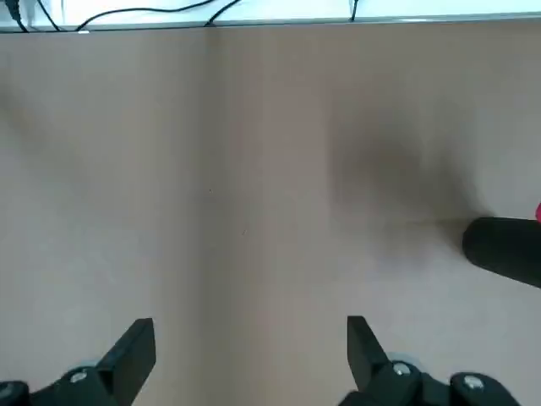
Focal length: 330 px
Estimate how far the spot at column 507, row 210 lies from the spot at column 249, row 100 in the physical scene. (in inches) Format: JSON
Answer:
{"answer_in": 20.4}
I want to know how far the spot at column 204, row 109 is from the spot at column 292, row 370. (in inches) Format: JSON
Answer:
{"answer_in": 20.2}
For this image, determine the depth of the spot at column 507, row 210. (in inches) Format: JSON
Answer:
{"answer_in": 23.6}
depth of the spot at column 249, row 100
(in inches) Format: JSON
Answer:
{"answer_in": 23.9}
